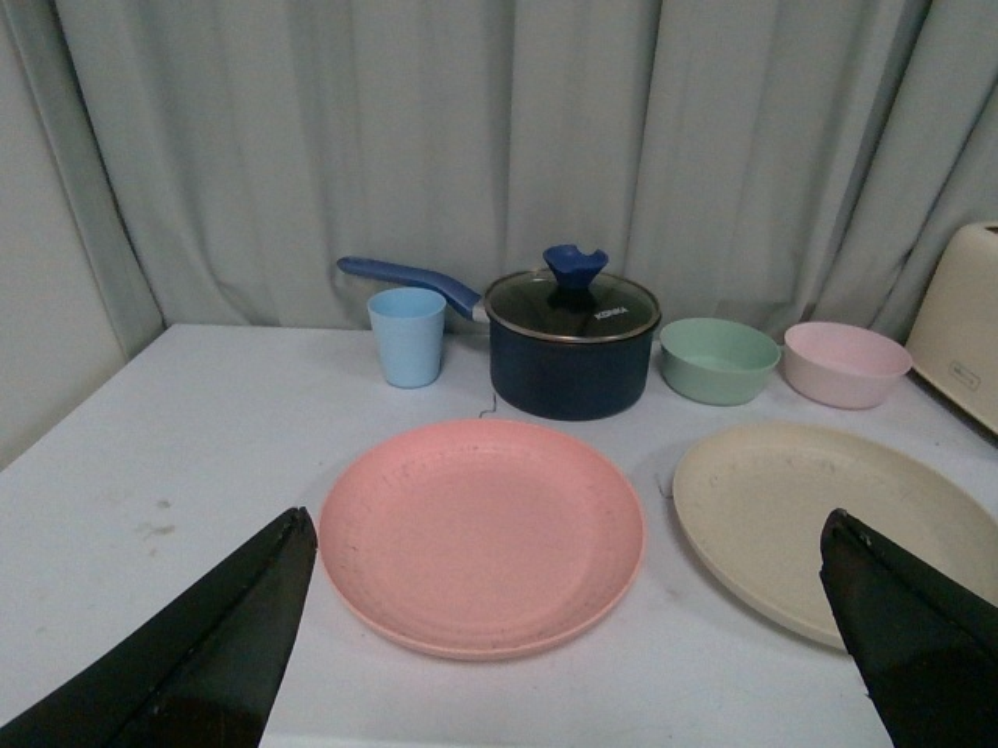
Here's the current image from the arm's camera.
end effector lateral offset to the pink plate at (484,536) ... 1.9 centimeters to the left.
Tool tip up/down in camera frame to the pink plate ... Down.
